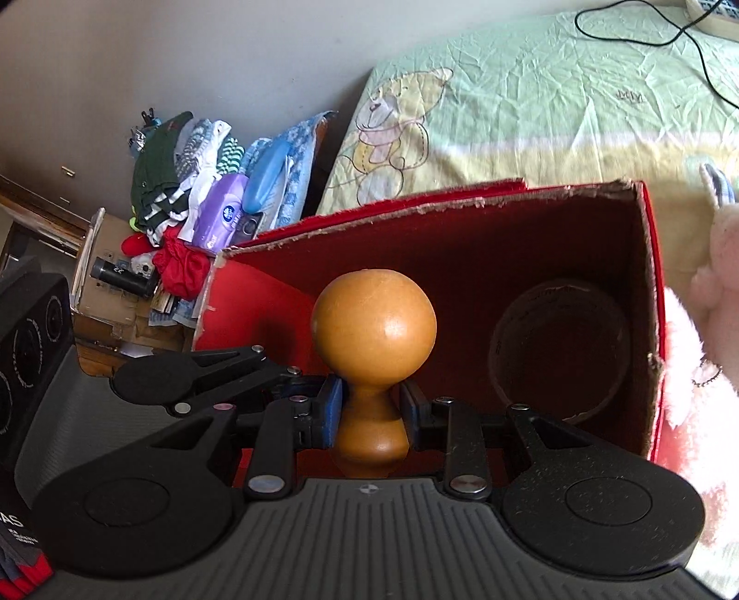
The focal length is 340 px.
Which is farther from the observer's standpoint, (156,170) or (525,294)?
(156,170)

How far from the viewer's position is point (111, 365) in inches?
56.15

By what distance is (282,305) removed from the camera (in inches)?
11.65

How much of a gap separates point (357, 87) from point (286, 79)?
0.443 ft

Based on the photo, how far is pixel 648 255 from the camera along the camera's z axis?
0.272 ft

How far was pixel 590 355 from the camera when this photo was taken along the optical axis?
6.86 inches

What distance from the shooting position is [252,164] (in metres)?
0.614

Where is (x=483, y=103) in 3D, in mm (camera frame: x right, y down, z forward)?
(117, -206, 296)

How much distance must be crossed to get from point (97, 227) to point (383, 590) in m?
1.153

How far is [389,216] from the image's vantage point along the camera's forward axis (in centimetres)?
15.6

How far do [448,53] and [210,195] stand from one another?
1.397 ft

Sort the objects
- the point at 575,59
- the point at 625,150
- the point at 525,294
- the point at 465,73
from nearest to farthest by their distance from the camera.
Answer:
the point at 525,294
the point at 625,150
the point at 575,59
the point at 465,73

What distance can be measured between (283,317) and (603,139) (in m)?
0.314

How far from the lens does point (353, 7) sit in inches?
13.97

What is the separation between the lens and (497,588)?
0.105ft

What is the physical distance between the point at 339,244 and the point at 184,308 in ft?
1.636

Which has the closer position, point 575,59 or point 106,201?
point 575,59

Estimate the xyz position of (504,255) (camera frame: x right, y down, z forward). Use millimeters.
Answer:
(69, -25, 166)

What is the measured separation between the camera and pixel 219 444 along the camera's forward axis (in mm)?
70

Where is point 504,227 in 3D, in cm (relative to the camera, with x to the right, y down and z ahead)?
(6.0, -3.4, 14.2)

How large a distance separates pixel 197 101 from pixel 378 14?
447mm

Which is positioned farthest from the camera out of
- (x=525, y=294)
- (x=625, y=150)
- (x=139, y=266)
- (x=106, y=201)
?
(x=106, y=201)

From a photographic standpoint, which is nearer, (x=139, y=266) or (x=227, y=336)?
(x=227, y=336)
